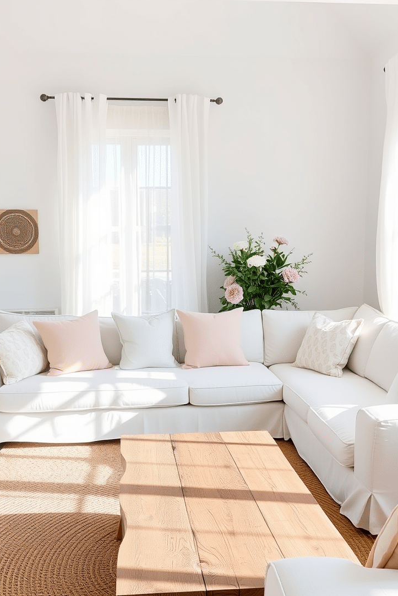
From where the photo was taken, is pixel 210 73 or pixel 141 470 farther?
pixel 210 73

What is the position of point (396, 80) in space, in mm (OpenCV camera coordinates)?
(1382, -1526, 4474)

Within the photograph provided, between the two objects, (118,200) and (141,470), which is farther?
(118,200)

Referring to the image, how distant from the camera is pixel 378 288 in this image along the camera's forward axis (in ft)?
15.3

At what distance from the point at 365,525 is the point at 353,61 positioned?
3954mm

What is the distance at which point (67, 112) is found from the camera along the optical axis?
16.6 ft

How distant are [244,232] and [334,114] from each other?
1.26 metres

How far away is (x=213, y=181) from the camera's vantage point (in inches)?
210

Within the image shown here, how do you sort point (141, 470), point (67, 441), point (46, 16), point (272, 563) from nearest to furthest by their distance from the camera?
1. point (272, 563)
2. point (141, 470)
3. point (67, 441)
4. point (46, 16)

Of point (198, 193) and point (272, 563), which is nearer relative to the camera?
point (272, 563)

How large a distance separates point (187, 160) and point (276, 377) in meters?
1.98

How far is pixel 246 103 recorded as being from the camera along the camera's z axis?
5311mm

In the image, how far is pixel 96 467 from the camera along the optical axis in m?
3.66

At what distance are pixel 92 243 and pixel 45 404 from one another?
1.64 m

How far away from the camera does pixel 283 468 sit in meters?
2.62

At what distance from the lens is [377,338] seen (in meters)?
4.03

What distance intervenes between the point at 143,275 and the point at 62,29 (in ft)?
6.69

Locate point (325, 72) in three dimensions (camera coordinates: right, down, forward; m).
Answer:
(1.06, -1.89, 5.35)

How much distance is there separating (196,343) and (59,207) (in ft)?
5.44

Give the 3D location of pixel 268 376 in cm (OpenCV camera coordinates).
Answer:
(46, 52, 418)

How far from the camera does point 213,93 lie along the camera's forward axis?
527 cm

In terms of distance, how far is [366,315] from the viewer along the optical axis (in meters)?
4.46

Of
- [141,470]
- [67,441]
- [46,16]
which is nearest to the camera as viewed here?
[141,470]
